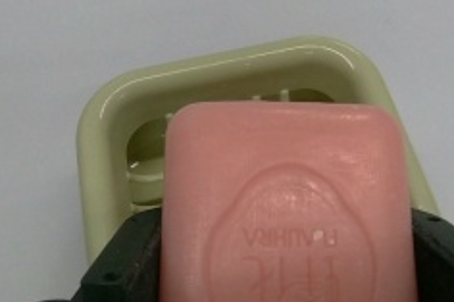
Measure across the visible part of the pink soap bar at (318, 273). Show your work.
Actual span ≈ 4.6 cm
Edge pixels: (162, 273), (412, 273)
Apparent span = 412 − 162 = 250 px
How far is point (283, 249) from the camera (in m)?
0.074
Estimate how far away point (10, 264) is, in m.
0.131
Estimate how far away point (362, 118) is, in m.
0.084
